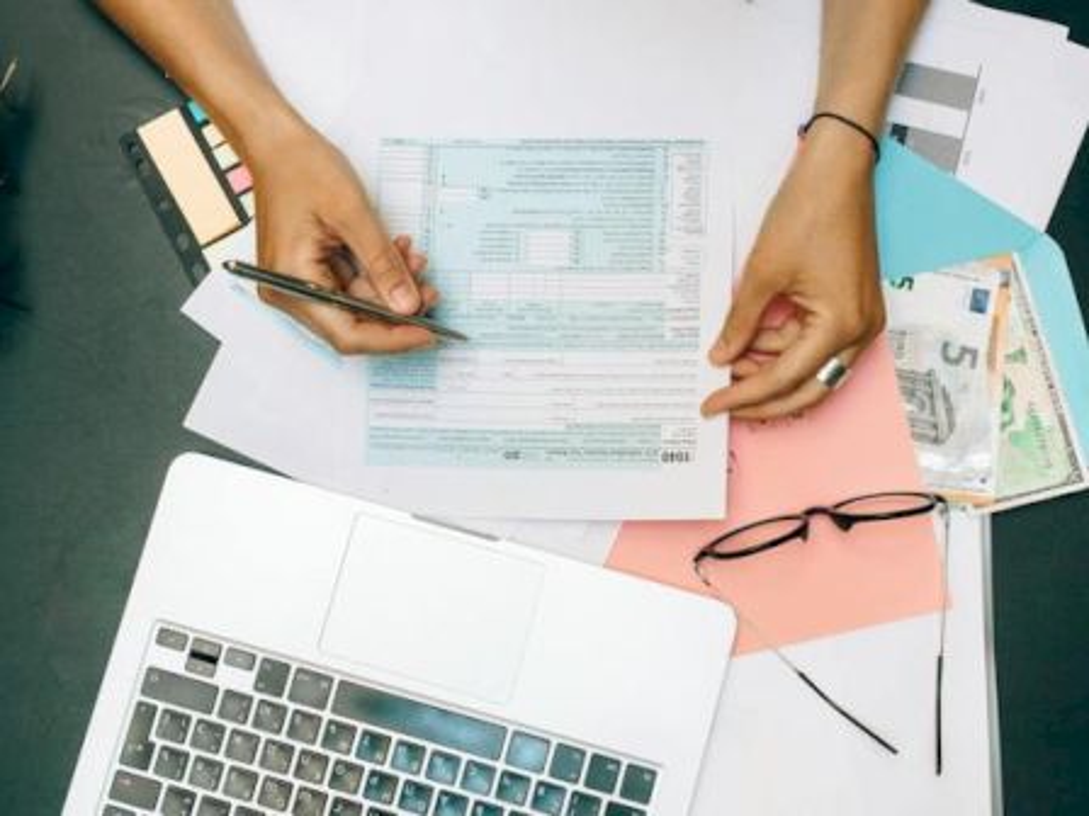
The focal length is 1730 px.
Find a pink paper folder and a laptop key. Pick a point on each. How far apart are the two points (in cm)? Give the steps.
Pink paper folder: at (827, 554), depth: about 97.1 cm
Laptop key: at (419, 720), depth: about 94.0 cm
Gap across the image: about 24.3 cm
Depth gap = 97.1 - 94.0 = 3.1 cm
Total distance = sqrt(gap across the image^2 + depth gap^2) = sqrt(24.3^2 + 3.1^2) = 24.5 cm
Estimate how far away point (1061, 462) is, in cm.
97.4
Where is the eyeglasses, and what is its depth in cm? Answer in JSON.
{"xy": [844, 523], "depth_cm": 96.4}
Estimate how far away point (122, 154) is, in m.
0.987
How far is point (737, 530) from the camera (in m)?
0.972
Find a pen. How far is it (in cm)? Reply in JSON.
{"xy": [334, 297], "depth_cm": 92.0}
